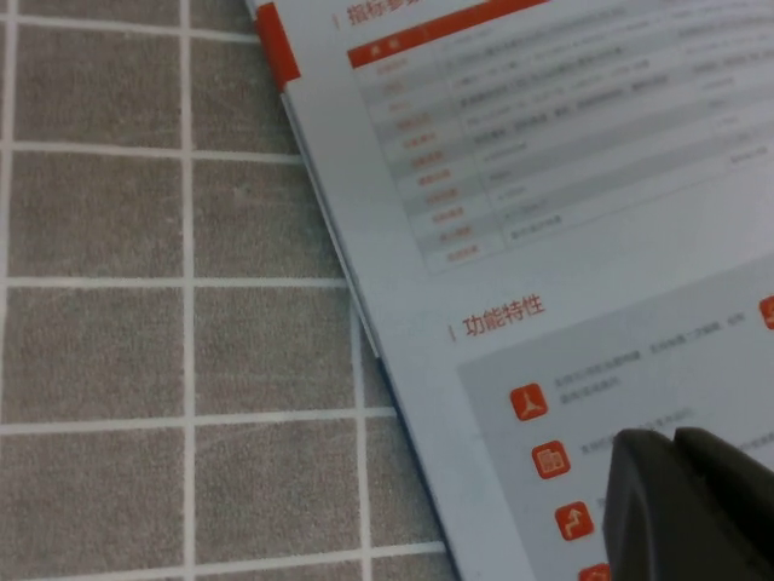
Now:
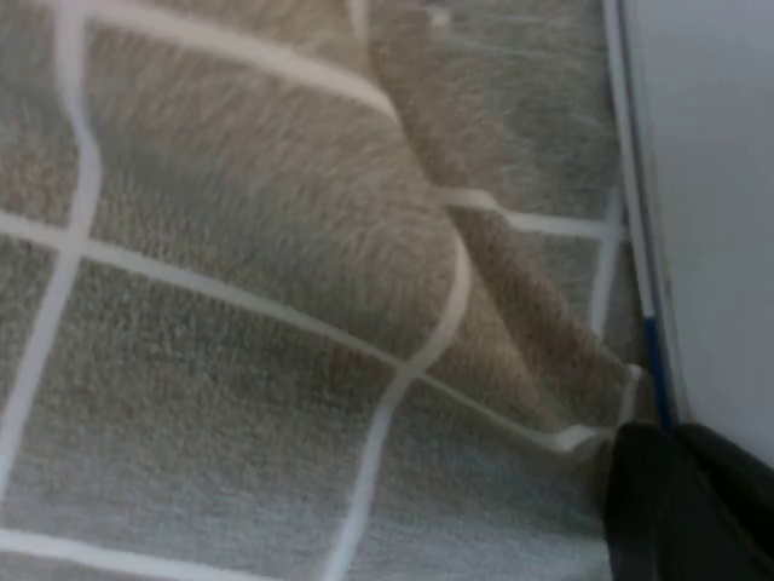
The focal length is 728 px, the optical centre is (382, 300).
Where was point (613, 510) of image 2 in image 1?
on the gripper
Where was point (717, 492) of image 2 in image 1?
on the gripper
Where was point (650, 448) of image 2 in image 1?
on the gripper
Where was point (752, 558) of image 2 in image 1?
on the gripper
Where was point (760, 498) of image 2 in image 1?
on the gripper
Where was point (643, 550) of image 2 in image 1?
on the gripper
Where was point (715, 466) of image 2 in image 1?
on the gripper
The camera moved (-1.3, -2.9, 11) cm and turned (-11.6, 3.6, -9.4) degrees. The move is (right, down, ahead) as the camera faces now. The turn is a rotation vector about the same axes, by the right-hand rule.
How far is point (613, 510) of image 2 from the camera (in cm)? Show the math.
Match in image 1: it moves with the camera, so can't triangulate
Estimated depth ≈ 11.2 cm
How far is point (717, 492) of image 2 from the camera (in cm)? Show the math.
Match in image 1: it moves with the camera, so can't triangulate
Estimated depth ≈ 9.3 cm
